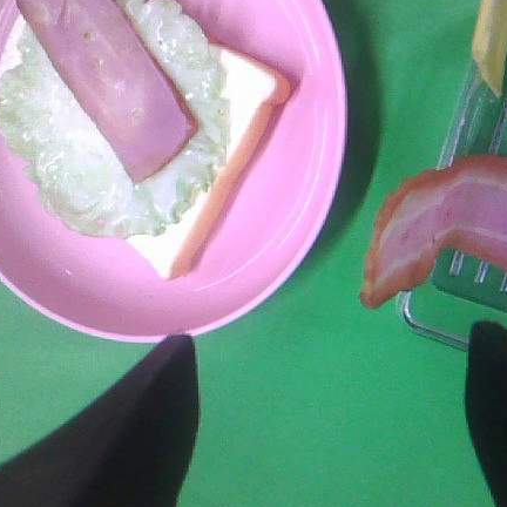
Relative to the hand, does the bread slice fall on the left or right? -> left
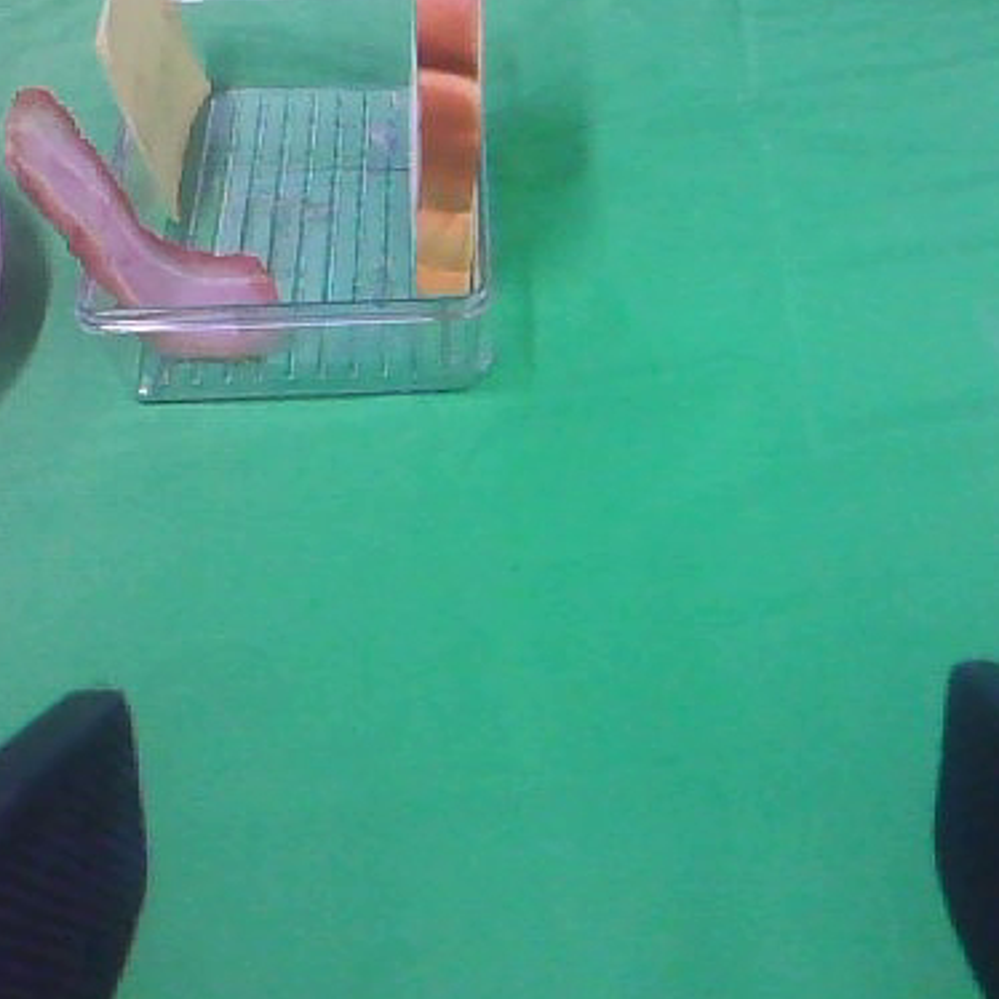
Relative to the hand, does the reddish bacon strip at (153, 271) fall on the left or right? -> left
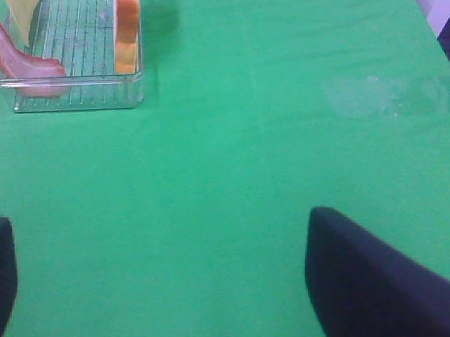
Relative to the hand, does the reddish bacon strip at (15, 63) fall on the left or right? -> left
